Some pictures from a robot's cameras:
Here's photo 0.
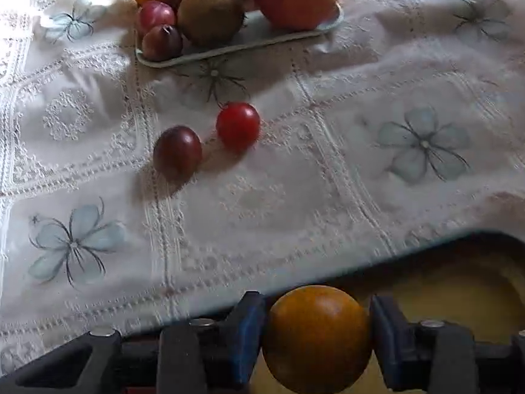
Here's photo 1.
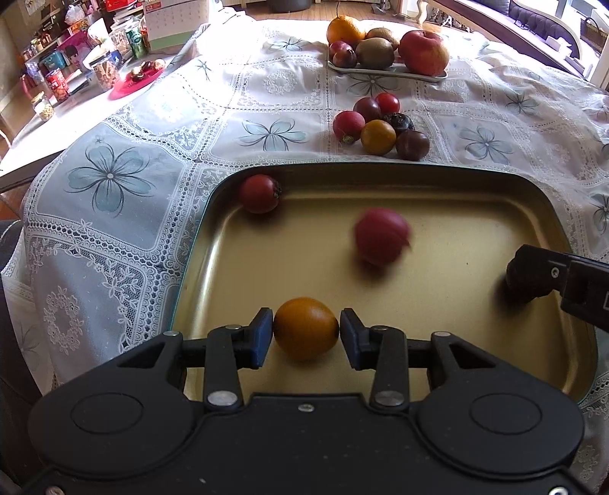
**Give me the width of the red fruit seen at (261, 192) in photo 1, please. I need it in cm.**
Probably around 3.5 centimeters.

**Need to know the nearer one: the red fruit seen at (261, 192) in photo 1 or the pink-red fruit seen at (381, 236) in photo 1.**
The pink-red fruit, it seems.

